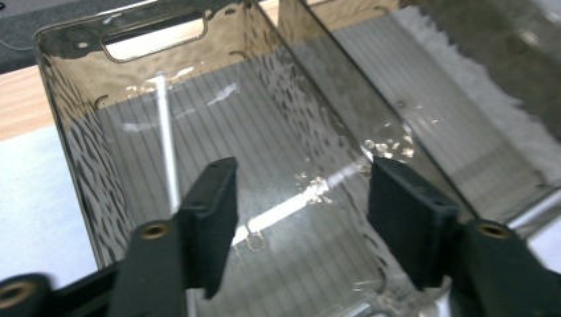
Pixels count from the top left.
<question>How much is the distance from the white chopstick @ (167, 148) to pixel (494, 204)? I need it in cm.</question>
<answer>Estimated: 28.3 cm.</answer>
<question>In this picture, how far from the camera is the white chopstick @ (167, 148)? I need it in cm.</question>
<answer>I'd say 24.1 cm.</answer>
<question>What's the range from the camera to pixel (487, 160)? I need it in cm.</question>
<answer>26.4 cm from the camera.</answer>
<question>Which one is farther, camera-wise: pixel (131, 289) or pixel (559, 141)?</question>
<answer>Pixel (559, 141).</answer>
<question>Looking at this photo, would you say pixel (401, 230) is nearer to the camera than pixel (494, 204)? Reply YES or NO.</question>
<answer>YES.</answer>
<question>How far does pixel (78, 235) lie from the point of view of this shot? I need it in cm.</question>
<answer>It's roughly 20.8 cm from the lens.</answer>
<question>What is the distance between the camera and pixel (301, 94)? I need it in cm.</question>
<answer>The camera is 21.6 cm from pixel (301, 94).</answer>
